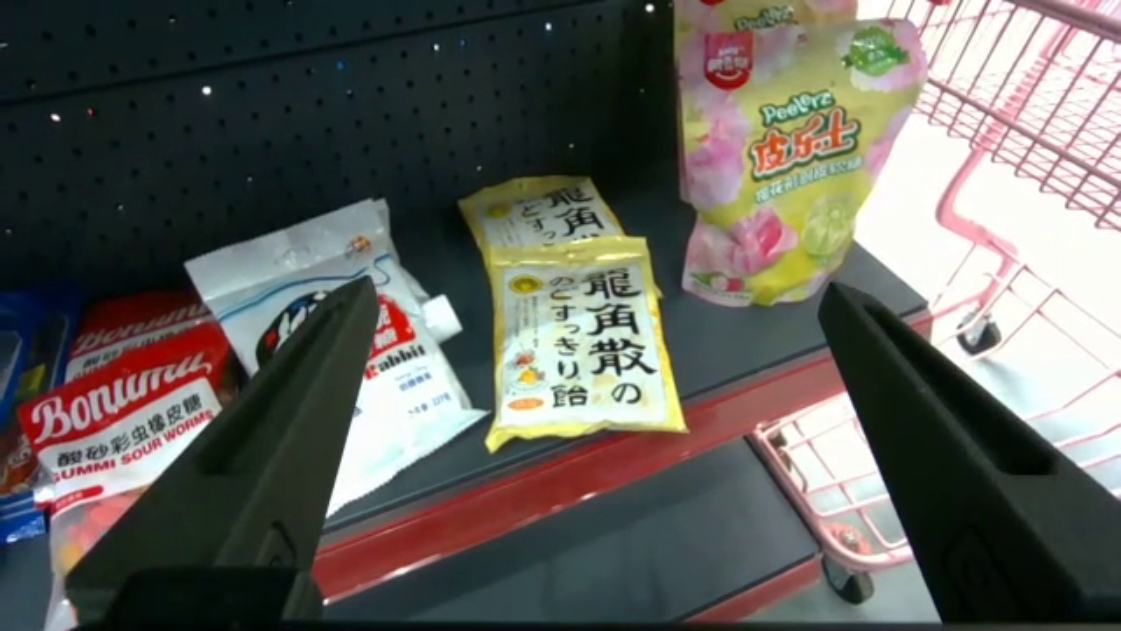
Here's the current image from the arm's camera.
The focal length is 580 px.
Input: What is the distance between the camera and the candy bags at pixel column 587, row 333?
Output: Estimated at 41.9 cm.
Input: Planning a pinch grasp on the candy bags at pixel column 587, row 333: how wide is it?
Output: 12.3 cm, roughly.
